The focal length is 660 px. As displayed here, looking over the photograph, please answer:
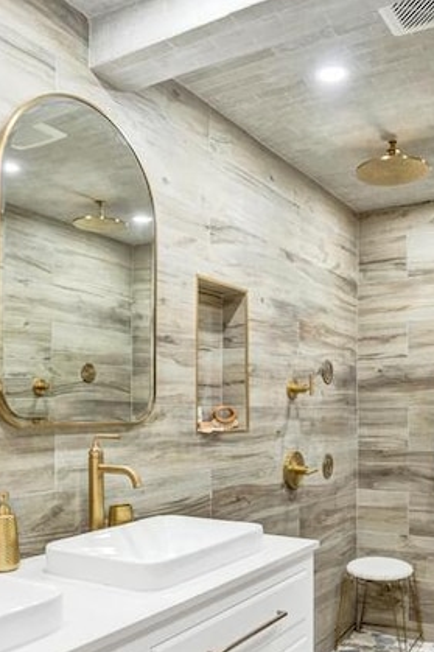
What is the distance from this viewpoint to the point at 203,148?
8.77 feet

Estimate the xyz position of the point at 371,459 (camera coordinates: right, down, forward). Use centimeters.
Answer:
(92, 81, 381)

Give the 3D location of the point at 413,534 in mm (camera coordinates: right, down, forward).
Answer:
(1126, 1206, 3624)

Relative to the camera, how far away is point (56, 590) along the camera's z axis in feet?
3.99

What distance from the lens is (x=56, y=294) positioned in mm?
1956

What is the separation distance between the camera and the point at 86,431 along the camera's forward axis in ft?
6.54

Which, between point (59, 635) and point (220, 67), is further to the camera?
point (220, 67)

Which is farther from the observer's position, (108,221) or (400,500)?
(400,500)

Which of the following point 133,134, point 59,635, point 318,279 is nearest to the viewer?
point 59,635

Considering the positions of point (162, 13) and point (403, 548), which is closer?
point (162, 13)

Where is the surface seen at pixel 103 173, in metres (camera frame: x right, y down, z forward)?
(-0.35, -0.47, 2.17)

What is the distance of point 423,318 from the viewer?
3751mm

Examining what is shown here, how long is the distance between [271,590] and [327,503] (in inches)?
71.2

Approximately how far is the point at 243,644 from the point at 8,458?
78 cm

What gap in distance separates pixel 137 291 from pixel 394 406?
6.86 feet

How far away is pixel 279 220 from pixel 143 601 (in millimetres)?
2166

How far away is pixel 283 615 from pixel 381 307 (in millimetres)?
2475

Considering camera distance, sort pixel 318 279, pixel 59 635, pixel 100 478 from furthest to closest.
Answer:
pixel 318 279, pixel 100 478, pixel 59 635

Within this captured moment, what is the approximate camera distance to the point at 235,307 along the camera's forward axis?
282 centimetres

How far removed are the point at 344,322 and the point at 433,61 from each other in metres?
1.64

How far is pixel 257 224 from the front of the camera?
2.98 m

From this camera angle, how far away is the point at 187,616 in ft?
4.56

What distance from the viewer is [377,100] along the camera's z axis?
2708 mm
